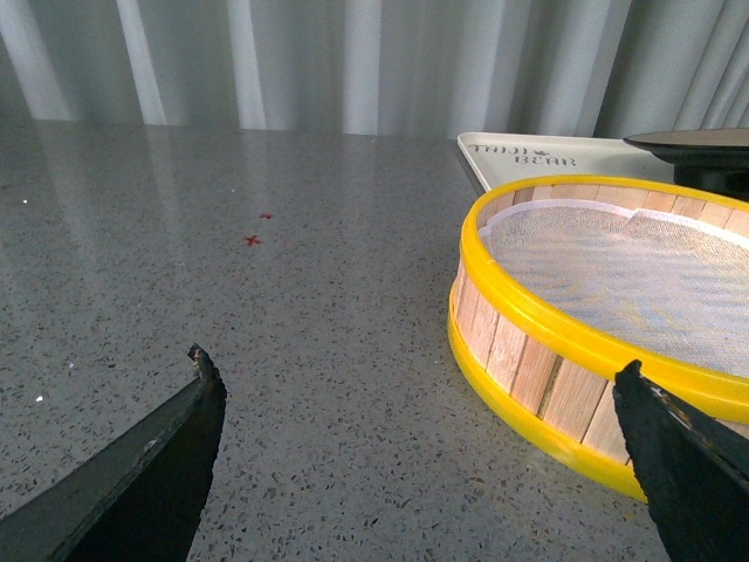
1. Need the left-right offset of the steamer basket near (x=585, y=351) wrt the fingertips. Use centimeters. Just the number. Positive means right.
7.0
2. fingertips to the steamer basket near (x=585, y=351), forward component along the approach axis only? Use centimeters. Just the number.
6.1
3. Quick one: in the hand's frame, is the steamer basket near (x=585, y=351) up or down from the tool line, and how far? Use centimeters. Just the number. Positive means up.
-4.2
